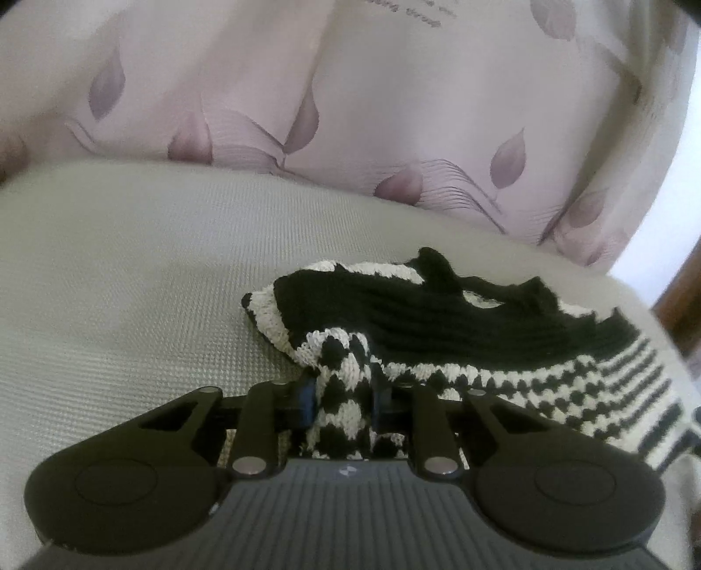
Prompt: How far away from the viewer does the surface at [376, 121] sit? (Unit: meters) Reply in plain English.
Response: The camera sees the surface at [376, 121] at a depth of 0.313 m.

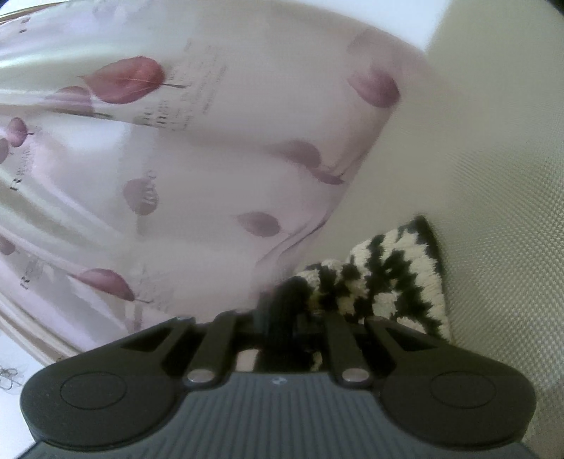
Prompt: How far away from the viewer does the surface at [77, 222] sit? (Unit: meters) Reply in plain English.
Response: The camera sees the surface at [77, 222] at a depth of 0.428 m.

